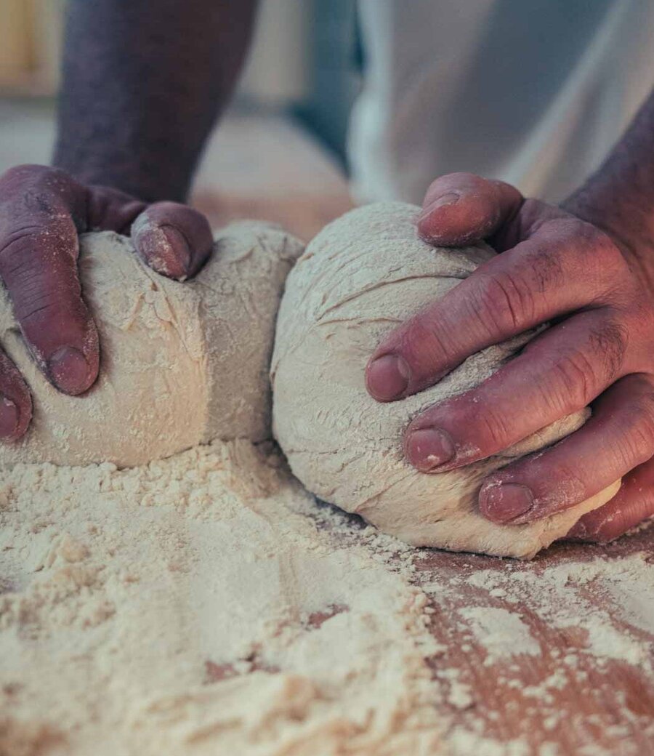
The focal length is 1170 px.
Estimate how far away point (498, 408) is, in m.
0.371
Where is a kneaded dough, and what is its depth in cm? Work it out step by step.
Location: (368, 429)
Opposite edges: (320, 232), (459, 550)
Apparent size = √((459 - 320)² + (550 - 232)²) = 347 px
Real size ≈ 11.8 cm
Depth = focal length × real size / apparent size = 1170 × 11.8 / 347 = 39.8 cm
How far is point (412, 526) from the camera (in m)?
0.396
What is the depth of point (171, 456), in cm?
41.4
